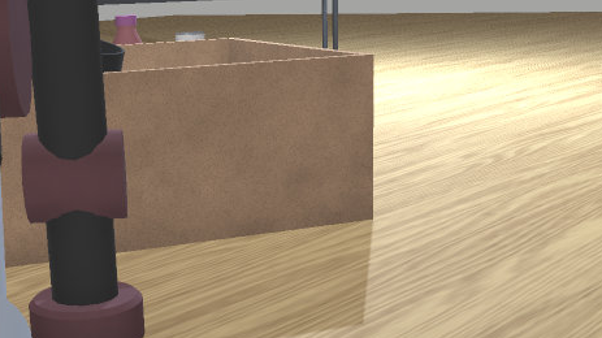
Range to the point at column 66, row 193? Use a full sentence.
Seen from the camera, the point at column 66, row 193 lies at a depth of 626 millimetres.
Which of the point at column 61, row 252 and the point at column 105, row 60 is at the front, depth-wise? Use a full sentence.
Of the point at column 61, row 252 and the point at column 105, row 60, the one in front from the camera's view is the point at column 61, row 252.
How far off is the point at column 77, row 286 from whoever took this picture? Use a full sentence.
The point at column 77, row 286 appears at a camera distance of 645 millimetres.
